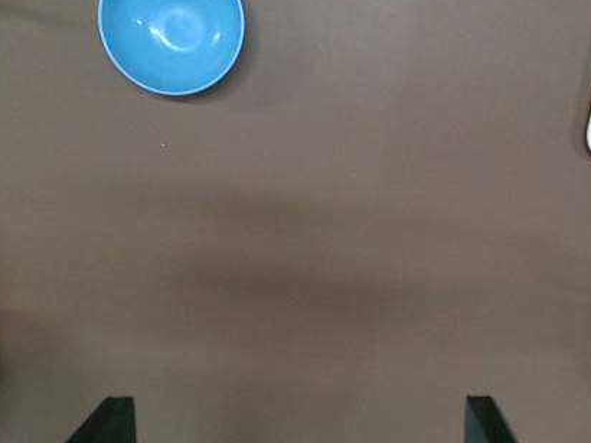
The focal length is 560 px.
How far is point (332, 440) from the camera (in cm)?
68.1
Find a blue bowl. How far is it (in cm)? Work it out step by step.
Location: (170, 9)
Edge pixels: (98, 20), (244, 20)
Size in the image = 244 - 98 = 146 px
Actual size ~ 13.5 cm
Depth = focal length * actual size / size in the image = 560 * 13.5 / 146 = 51.8 cm
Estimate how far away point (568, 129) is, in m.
0.614
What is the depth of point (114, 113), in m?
0.583
